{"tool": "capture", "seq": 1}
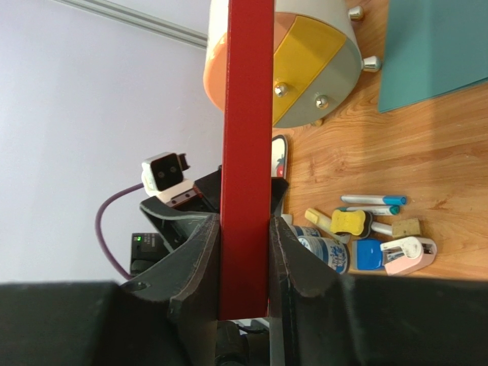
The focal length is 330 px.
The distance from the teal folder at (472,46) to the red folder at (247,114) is 37.5cm.
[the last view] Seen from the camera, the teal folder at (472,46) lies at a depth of 36.9cm.
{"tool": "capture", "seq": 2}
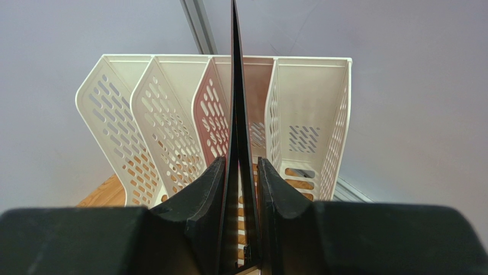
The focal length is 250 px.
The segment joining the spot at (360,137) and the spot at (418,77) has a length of 13.8cm.
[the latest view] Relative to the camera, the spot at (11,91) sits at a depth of 34.9cm.
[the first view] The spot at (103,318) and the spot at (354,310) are 2.5cm apart.
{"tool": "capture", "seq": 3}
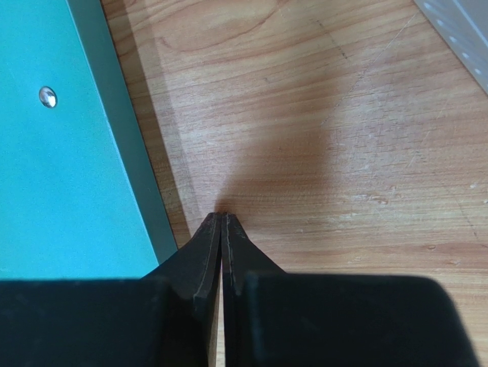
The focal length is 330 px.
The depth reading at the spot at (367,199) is 13.6cm.
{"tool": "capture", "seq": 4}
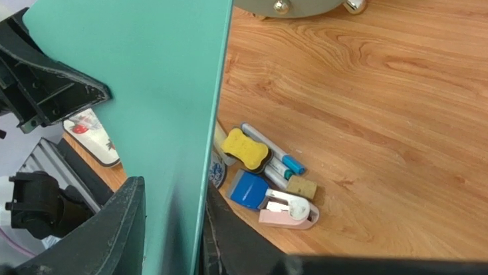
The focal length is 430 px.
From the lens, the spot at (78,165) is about 81.8cm away.
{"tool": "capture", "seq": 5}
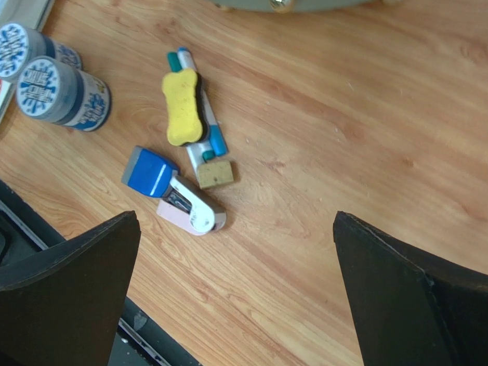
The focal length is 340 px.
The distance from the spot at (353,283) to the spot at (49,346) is 9.8cm.
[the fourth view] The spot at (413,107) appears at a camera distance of 51.4cm.
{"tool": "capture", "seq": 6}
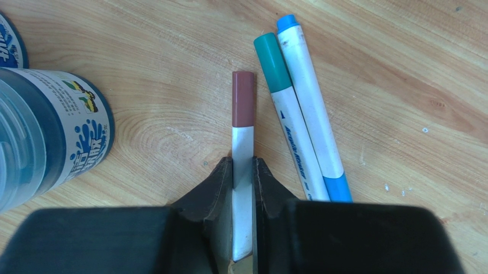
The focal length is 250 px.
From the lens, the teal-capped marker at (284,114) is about 13.7cm away.
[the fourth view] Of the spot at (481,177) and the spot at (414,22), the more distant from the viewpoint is the spot at (414,22).
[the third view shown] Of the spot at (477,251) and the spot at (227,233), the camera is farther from the spot at (477,251).
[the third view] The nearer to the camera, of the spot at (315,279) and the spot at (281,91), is the spot at (315,279).
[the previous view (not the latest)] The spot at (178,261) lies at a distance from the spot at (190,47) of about 22.4cm.
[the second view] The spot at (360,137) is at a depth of 37.9cm.
